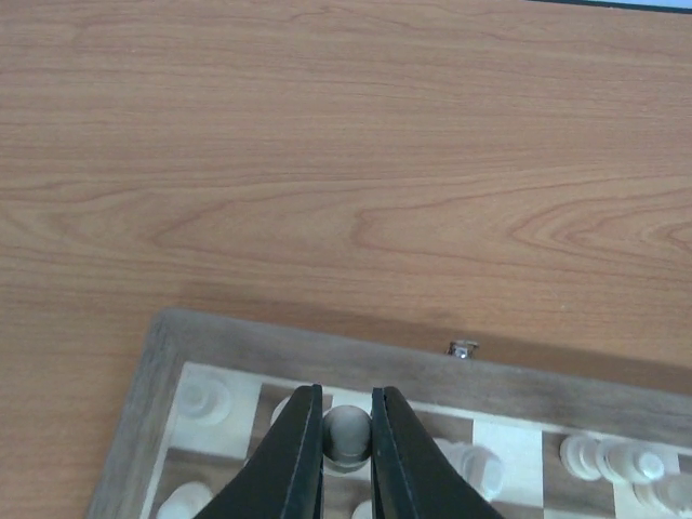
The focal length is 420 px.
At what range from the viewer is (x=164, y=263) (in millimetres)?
219

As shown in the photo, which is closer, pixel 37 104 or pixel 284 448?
pixel 284 448

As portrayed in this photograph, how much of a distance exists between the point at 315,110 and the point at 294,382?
168 millimetres

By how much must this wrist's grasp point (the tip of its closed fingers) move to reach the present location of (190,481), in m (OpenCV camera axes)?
(-0.060, 0.051, 0.067)

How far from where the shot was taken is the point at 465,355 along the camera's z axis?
0.197 meters

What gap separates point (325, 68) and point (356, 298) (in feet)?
0.516

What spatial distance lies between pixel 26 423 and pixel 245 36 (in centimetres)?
25.4

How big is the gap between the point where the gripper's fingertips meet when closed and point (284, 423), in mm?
27

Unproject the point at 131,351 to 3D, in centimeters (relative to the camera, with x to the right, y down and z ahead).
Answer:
(-10.1, 4.4, 20.2)

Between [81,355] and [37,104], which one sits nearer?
[81,355]

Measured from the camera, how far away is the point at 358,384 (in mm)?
181

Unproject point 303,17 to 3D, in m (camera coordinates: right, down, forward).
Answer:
(-0.027, -0.169, 0.292)

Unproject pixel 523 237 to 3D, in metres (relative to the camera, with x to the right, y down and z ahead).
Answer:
(0.105, -0.014, 0.244)

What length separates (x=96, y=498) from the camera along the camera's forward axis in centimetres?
15.7

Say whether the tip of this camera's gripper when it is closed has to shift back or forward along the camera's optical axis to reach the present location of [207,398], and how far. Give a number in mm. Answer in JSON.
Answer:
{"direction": "forward", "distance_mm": 78}

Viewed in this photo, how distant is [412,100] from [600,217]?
137 millimetres

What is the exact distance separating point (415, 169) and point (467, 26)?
133mm

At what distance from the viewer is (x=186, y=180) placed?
0.238 metres

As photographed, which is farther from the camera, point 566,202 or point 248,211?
point 566,202

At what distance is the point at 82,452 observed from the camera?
0.184m

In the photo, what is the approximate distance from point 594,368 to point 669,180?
14.3 centimetres

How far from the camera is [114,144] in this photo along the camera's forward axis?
0.243m

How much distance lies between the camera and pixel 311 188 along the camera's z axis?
0.243 metres

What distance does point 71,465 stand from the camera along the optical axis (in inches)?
7.16

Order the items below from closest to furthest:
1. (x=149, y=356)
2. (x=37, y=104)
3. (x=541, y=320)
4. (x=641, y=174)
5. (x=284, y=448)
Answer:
1. (x=284, y=448)
2. (x=149, y=356)
3. (x=541, y=320)
4. (x=37, y=104)
5. (x=641, y=174)

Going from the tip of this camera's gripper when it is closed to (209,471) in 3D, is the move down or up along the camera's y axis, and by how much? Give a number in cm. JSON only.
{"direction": "down", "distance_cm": 4.8}

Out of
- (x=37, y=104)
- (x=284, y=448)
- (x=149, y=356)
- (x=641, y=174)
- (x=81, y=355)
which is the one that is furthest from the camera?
(x=641, y=174)
